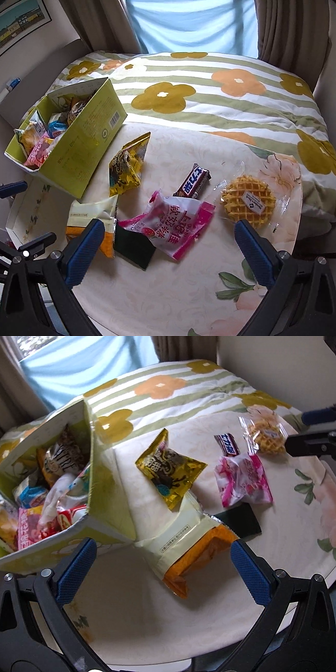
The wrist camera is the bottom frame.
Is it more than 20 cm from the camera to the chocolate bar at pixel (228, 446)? Yes.
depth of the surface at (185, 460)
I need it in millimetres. Depth: 228 mm.
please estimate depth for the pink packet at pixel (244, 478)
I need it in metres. Its depth is about 0.211 m.
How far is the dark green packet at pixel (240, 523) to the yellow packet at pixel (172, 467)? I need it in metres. I'd say 0.134 m.
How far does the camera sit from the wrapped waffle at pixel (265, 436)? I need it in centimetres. Estimated at 25.0 cm.
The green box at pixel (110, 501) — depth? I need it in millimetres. Roughly 179 mm from the viewpoint.
